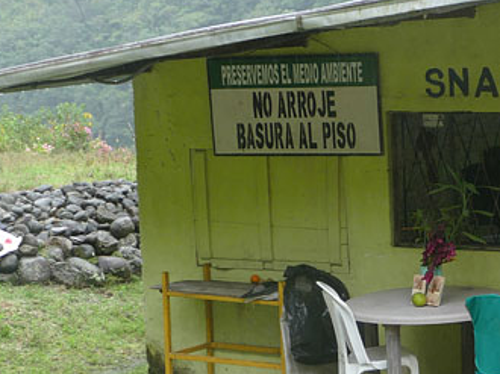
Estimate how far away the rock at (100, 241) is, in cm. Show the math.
Edges: (87, 241), (117, 241)
Physical size ≈ 35.5 cm
Size in pixels = 117 − 87 = 30 px
Focal length ≈ 1370 px
Depth = focal length × physical size / size in pixels = 1370 × 35.5 / 30 = 1621.2 cm
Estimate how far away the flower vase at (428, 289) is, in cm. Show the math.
Edges: (436, 270), (436, 307)
Physical size ≈ 22.4 cm
Size in pixels = 307 − 270 = 37 px
Depth = focal length × physical size / size in pixels = 1370 × 22.4 / 37 = 829.4 cm
